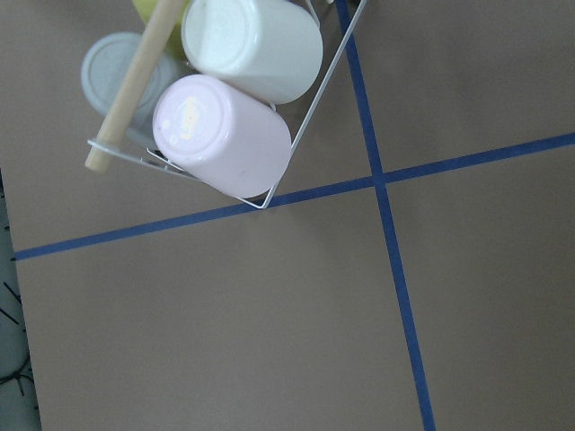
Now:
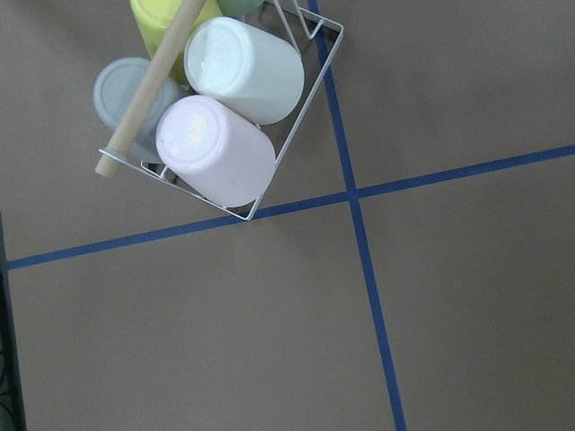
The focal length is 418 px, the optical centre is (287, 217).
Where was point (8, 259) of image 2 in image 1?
[15, 249]
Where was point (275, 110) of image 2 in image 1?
[289, 88]
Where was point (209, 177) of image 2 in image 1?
[215, 168]
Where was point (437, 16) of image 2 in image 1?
out of view
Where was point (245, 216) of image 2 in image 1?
[260, 205]
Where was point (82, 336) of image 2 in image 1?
[93, 330]
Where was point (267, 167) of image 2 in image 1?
[281, 153]
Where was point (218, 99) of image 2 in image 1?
[222, 78]
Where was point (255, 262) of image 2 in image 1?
[271, 254]
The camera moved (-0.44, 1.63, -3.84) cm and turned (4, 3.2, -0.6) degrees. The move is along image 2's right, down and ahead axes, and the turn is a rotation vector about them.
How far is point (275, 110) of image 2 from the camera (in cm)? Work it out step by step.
Same point in image 1: (289, 88)
Lens distortion: small
Without the rotation = (289, 88) rotated by (-4, -3.2, 0.6) degrees = (267, 119)
Disparity in y = 119 - 110 = 9 px, too small to triangulate
Depth ≈ 34.4 cm
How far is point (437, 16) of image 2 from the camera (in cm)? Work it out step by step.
Same point in image 1: out of view, so can't triangulate
Depth ≈ 43.6 cm
